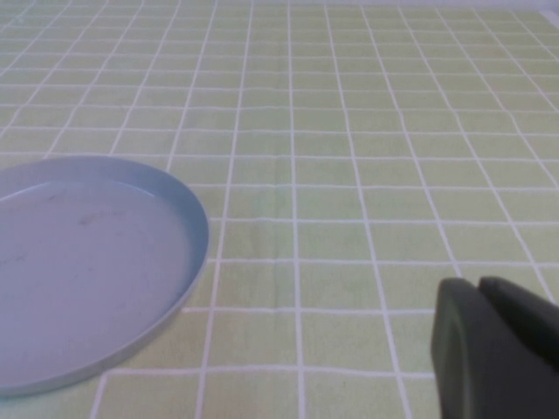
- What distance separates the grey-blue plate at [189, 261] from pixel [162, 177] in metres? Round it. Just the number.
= 0.08
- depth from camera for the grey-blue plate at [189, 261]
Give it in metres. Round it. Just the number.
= 0.34
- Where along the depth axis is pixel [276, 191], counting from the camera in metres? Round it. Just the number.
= 0.40
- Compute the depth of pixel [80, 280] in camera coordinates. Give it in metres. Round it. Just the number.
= 0.32
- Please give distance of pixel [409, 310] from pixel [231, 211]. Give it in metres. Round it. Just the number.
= 0.14
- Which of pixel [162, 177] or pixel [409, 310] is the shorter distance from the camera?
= pixel [409, 310]
